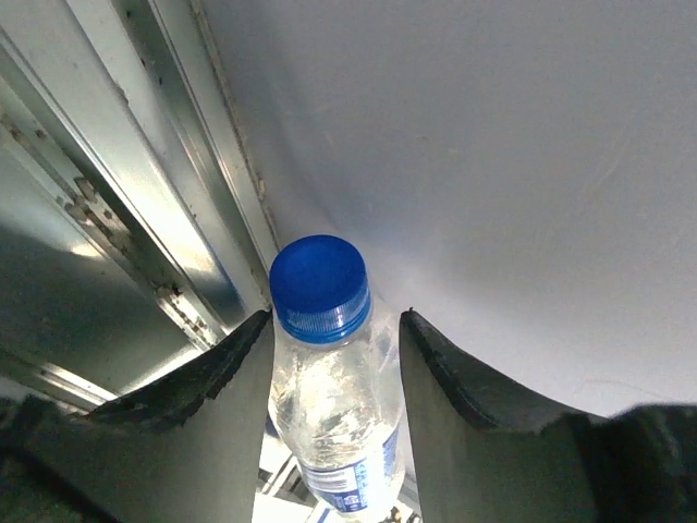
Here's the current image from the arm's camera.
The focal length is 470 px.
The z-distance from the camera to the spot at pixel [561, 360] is 14.7 centimetres.
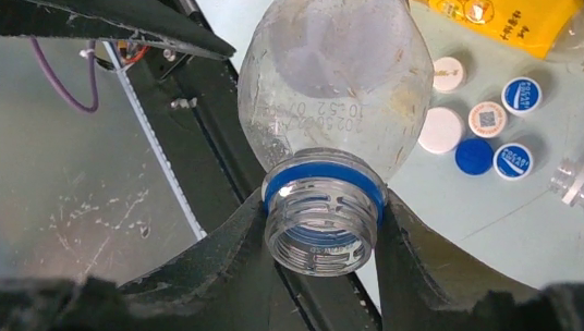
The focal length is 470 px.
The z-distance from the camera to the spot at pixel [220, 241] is 9.9 centimetres.
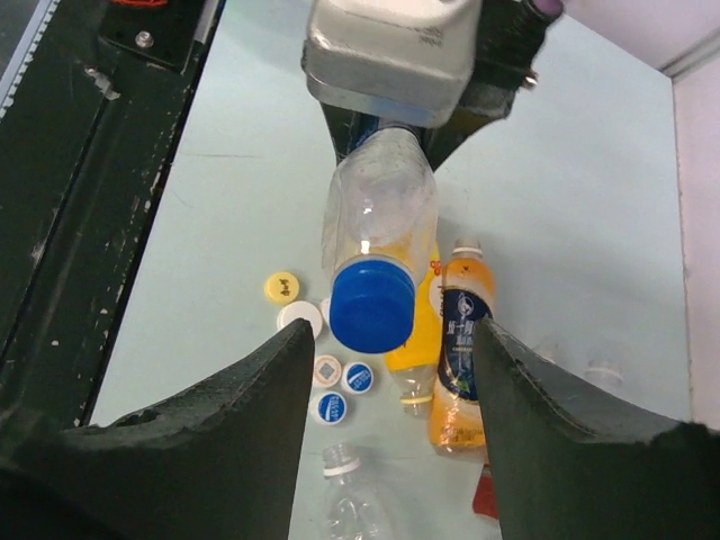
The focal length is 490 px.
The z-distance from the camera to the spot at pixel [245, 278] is 44.3 centimetres.
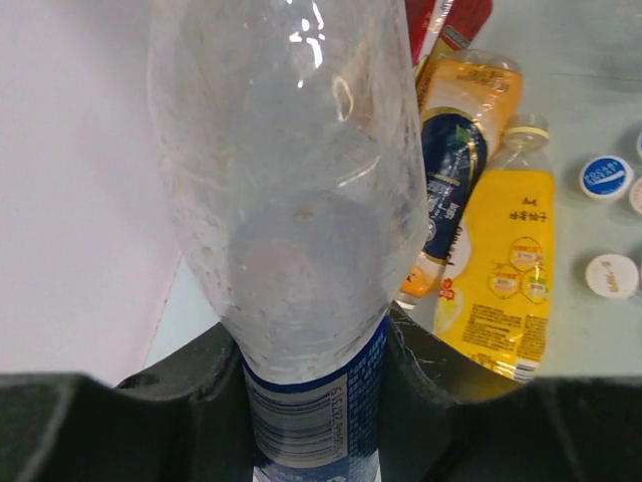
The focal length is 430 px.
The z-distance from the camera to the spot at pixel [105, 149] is 57.6 centimetres.
